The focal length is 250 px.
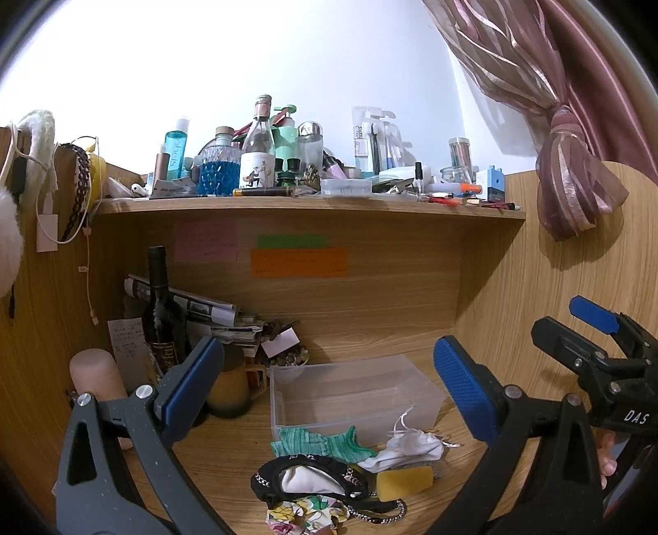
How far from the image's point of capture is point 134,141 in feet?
1.387

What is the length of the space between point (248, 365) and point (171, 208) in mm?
276

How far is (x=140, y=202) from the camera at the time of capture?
26.4 cm

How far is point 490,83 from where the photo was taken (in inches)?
12.34

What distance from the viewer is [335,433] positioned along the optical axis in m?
0.280

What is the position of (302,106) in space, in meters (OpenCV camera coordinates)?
(-0.060, -0.366, 0.495)

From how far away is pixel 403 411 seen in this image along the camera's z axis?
300 mm

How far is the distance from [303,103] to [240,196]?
0.359m

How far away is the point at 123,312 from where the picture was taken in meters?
0.354

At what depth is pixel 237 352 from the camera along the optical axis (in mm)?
388

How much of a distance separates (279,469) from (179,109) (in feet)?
2.288

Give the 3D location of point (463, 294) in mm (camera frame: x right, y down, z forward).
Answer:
(356, 71, 596)

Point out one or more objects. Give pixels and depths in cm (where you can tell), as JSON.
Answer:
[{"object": "black-trimmed white pouch", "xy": [309, 479], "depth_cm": 19.2}, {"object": "dark wine bottle", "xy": [163, 317], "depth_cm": 29.3}, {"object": "beige cylinder", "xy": [96, 378]}, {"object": "white drawstring pouch", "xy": [411, 446], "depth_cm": 24.7}, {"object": "clear plastic bin", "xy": [427, 397]}, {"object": "brown cup", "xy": [230, 387], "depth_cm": 34.6}]

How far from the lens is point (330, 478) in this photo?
7.80 inches

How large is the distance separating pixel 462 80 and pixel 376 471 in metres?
0.930

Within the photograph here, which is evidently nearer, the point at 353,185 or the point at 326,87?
the point at 353,185

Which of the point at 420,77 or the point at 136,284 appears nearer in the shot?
the point at 136,284

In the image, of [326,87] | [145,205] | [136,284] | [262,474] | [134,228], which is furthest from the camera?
[326,87]
